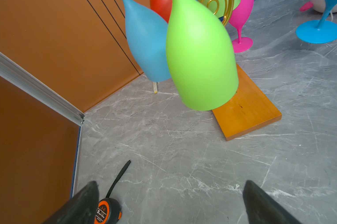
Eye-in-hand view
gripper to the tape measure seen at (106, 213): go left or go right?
left
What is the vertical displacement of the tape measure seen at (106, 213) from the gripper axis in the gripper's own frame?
24.9 centimeters down
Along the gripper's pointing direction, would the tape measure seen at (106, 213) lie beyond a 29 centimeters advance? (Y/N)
N
